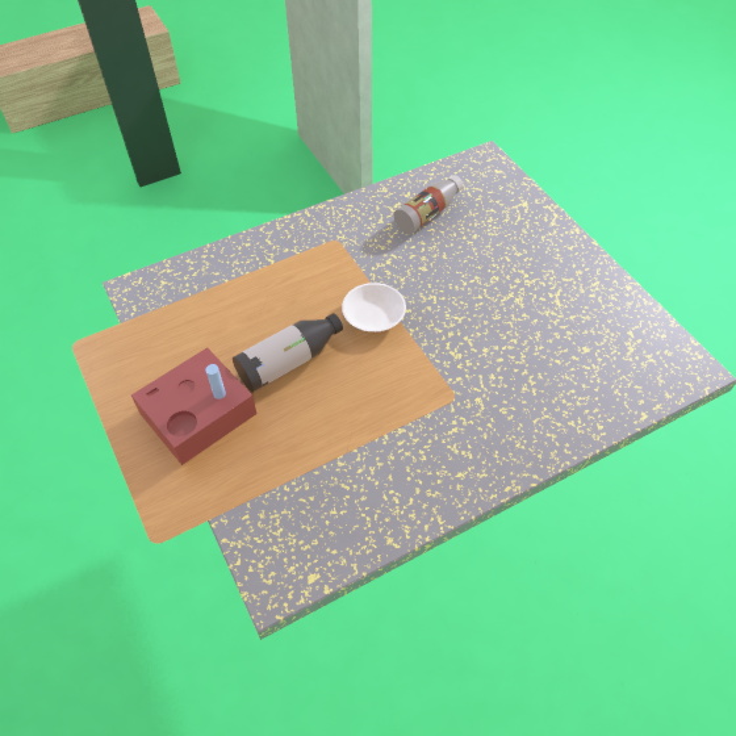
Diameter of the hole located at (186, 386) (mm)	24 millimeters
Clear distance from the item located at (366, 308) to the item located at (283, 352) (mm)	17 millimeters
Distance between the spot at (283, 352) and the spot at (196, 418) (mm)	153 millimeters
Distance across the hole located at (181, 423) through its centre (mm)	41 millimeters
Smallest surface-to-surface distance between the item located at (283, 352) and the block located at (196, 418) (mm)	13 millimeters
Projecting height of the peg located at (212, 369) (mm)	58 millimeters
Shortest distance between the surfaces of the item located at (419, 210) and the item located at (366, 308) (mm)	134 millimeters
